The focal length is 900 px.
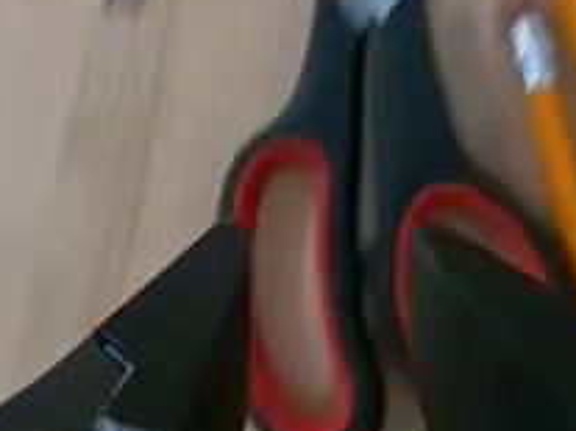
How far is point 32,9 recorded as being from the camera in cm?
22.9

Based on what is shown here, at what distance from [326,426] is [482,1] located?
99 millimetres

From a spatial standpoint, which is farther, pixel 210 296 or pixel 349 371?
pixel 349 371

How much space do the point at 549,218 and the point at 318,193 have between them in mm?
50

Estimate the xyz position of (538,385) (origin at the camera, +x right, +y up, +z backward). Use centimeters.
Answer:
(1.9, -1.3, -7.0)

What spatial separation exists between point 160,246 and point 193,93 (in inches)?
1.47

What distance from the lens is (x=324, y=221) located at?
20.2 cm

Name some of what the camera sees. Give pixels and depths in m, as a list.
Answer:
- scissors [357, 134]: 0.201 m

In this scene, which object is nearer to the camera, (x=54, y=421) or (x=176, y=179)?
(x=54, y=421)

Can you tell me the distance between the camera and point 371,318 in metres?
0.199

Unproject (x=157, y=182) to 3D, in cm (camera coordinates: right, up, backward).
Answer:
(-3.2, 0.8, -21.7)

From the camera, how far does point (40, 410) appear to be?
0.064 m

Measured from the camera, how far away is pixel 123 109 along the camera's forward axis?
0.221m

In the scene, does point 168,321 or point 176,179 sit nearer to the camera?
point 168,321

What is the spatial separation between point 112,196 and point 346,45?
0.068m

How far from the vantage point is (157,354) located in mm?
72

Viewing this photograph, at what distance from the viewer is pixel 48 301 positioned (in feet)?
0.731

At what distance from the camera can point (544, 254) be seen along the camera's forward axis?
192mm
